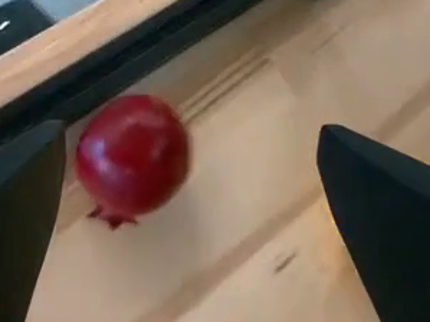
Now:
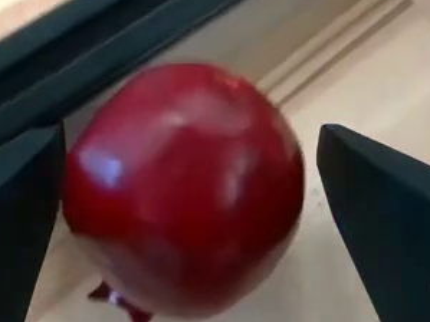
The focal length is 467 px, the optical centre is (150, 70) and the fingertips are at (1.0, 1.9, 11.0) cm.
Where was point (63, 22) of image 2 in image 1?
[75, 78]
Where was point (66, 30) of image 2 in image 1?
[76, 82]
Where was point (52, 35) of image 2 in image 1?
[69, 85]
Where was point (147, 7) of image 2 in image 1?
[117, 67]
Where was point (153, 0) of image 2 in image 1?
[120, 62]
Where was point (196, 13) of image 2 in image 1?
[143, 69]
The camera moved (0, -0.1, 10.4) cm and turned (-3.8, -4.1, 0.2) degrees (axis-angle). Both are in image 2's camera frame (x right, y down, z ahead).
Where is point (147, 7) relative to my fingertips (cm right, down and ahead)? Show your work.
In image 1: (117, 67)
Lens distortion: small
With the camera's turn undone = (117, 67) rotated by (3.8, 4.1, -0.2) degrees = (150, 36)
Disparity in y = 36 − 7 = 29 px
Pixels from centre = 36 − 70 = -34 px
Depth = (focal length × move down − pixels from centre × move ahead) / disparity = (467 × (-0.1) − (-34) × 10.4) / 29 = (-46.7 − (-353.6)) / 29 = 306.9 / 29 = 10.6 cm
Right of the camera = (x − centre x) × depth / focal length = (147 − 150) × 10.6 / 467 = -0.1 cm
Down from the camera = (y − centre y) × depth / focal length = (7 − 70) × 10.6 / 467 = -1.4 cm
From the fingertips = (right, down, depth) − fingertips = (-0.1, -1.4, 10.6) − (1.0, 1.9, 11.0) = (-1.1, -3.3, -0.4) cm
Is that point where the fingertips would close? no
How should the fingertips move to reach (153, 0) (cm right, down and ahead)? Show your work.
In image 1: (120, 62)
Lens distortion: small
With the camera's turn undone = (120, 62) rotated by (3.8, 4.1, -0.2) degrees = (153, 31)
Disparity in y = 31 − 0 = 31 px
Pixels from centre = 31 − 70 = -39 px
Depth = (focal length × move down − pixels from centre × move ahead) / disparity = (467 × (-0.1) − (-39) × 10.4) / 31 = (-46.7 − (-405.6)) / 31 = 358.9 / 31 = 11.6 cm
Right of the camera = (x − centre x) × depth / focal length = (153 − 150) × 11.6 / 467 = 0.1 cm
Down from the camera = (y − centre y) × depth / focal length = (0 − 70) × 11.6 / 467 = -1.7 cm
From the fingertips = (right, down, depth) − fingertips = (0.1, -1.7, 11.6) − (1.0, 1.9, 11.0) = (-0.9, -3.6, 0.6) cm
Is that point where the fingertips would close? no
